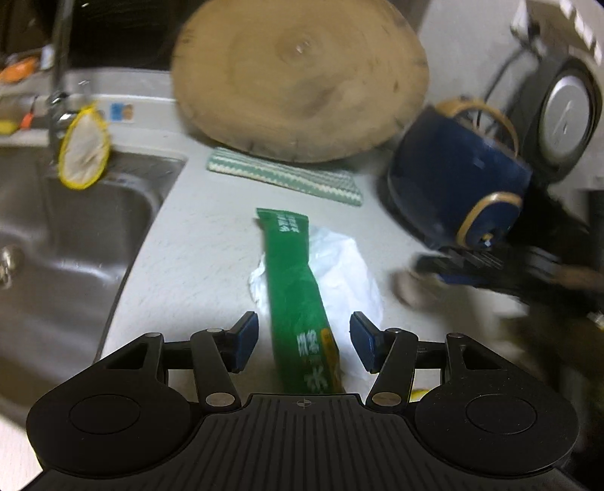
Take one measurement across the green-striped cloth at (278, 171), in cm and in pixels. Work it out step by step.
Physical span ≈ 23.2 cm
Endpoints: (209, 154), (360, 191)
Apparent span = sqrt((360 - 209)^2 + (191 - 154)^2) = 155 px
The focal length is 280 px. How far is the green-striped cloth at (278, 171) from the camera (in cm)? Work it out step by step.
Depth = focal length * physical span / apparent span = 280 * 23.2 / 155 = 41.9 cm
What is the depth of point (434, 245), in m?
0.386
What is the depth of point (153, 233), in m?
0.258
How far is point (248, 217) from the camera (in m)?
0.322
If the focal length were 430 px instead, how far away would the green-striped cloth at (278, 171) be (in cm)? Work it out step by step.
Depth = focal length * physical span / apparent span = 430 * 23.2 / 155 = 64.4 cm
